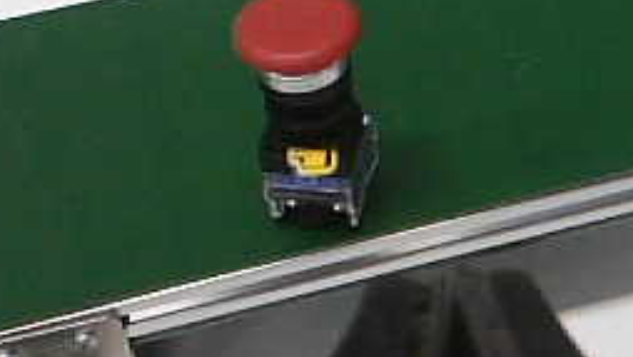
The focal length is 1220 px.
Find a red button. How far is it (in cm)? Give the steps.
Location: (300, 28)
Endpoints: (235, 29), (357, 29)
Span in pixels = 357 − 235 = 122 px
Actual span ≈ 3.6 cm
Depth = focal length × actual span ÷ span in pixels = 1220 × 3.6 ÷ 122 = 36.0 cm
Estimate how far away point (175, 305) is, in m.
0.395
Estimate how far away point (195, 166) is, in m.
0.426
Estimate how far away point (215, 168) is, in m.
0.425
